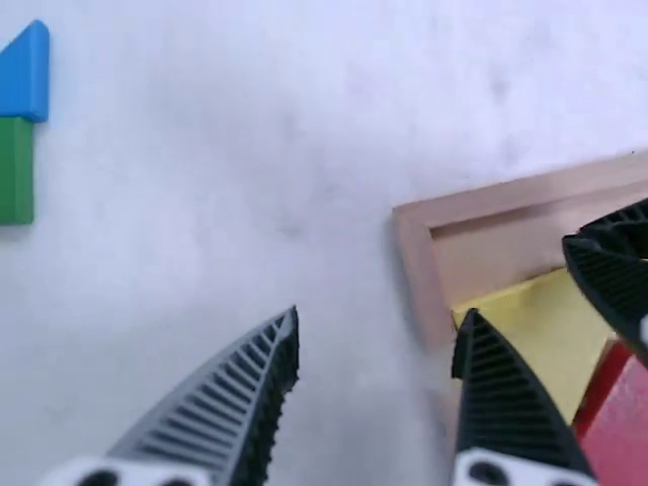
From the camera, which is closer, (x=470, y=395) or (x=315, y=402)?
(x=470, y=395)

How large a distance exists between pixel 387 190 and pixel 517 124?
0.175 ft

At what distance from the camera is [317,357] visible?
0.155 m

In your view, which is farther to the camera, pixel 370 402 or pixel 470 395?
pixel 370 402

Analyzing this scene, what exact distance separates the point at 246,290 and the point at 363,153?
0.064 metres

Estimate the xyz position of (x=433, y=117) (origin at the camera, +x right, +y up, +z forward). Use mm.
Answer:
(40, 46, 165)

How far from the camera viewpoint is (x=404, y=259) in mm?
158

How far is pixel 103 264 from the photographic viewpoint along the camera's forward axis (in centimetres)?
15.9

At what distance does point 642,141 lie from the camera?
0.165 meters

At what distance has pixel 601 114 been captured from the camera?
0.166 metres

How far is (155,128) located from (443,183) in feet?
0.344

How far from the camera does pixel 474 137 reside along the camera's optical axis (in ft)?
0.540

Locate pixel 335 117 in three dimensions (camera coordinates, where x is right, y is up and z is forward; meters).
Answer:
(0.004, 0.046, 0.165)

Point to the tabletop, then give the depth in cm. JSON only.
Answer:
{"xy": [252, 152], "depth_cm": 16.3}

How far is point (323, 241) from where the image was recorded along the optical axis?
6.30 inches

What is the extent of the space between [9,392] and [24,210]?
6.2 centimetres

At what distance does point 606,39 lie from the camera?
0.169 meters
